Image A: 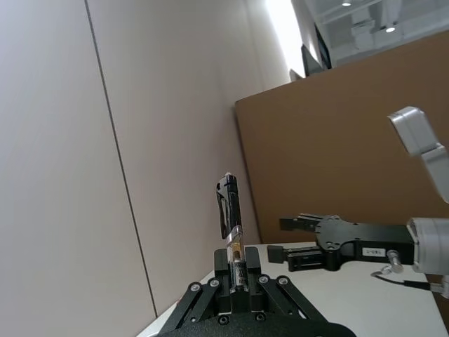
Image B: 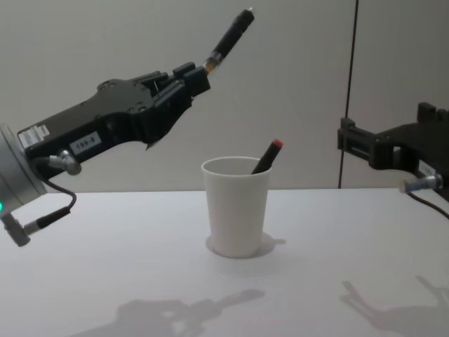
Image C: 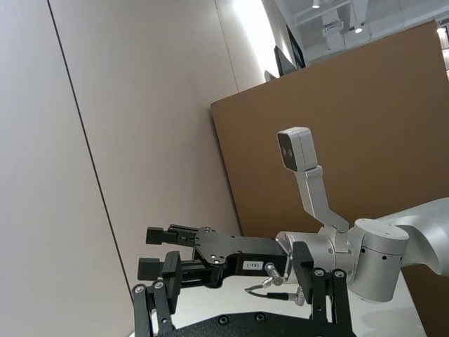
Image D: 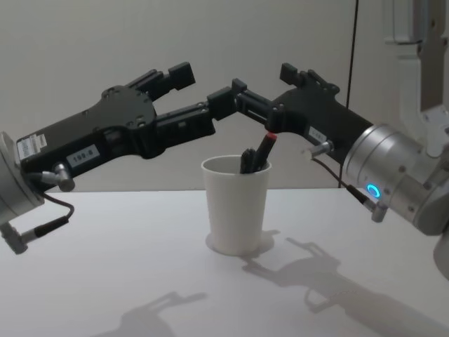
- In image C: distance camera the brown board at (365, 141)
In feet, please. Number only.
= 2.7
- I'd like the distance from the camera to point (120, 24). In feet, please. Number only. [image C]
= 2.3
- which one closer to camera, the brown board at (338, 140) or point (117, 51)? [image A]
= point (117, 51)
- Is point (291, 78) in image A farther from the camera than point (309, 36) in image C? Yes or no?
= No
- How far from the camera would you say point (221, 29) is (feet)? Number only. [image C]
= 4.5
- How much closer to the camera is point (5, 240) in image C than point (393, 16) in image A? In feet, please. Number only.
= 9.5
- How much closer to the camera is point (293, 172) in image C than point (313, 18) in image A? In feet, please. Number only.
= 7.2
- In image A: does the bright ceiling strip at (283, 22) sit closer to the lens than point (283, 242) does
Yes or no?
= No
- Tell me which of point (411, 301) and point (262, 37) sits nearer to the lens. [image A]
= point (411, 301)
